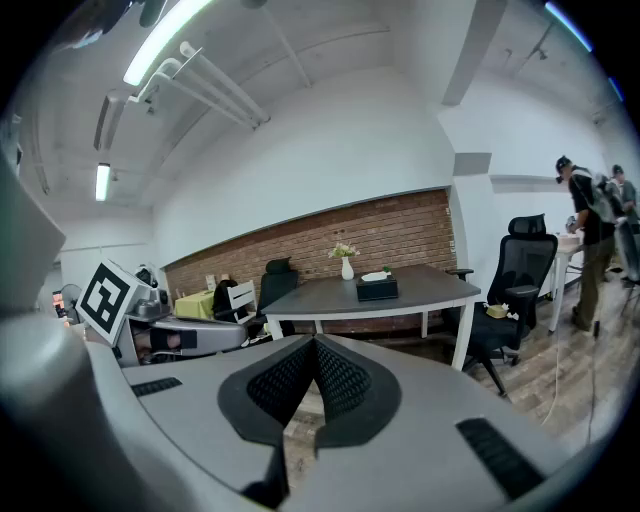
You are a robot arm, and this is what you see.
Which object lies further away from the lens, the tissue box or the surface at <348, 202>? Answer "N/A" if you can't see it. The surface at <348, 202>
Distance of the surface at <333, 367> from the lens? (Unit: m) 0.09 m
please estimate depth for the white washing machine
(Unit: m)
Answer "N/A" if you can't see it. N/A
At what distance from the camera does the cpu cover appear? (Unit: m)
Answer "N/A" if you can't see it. N/A
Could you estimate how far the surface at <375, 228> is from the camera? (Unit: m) 1.35 m
